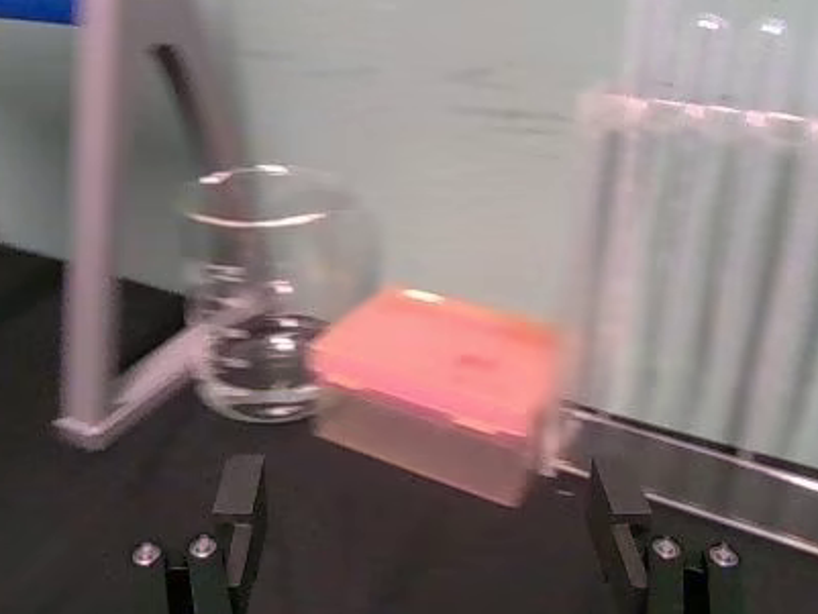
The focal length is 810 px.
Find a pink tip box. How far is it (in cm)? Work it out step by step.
Pixel: (443, 386)
Edges: (313, 344), (544, 421)
Size in the image = √((544 − 313)² + (421 − 344)²) = 243 px
Physical size ≈ 11.8 cm
Distance from the camera = focal length × physical size / size in the image = 810 × 11.8 / 243 = 39.3 cm
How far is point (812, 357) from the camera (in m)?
0.38
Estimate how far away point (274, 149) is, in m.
0.49
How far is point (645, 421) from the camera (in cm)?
42.7
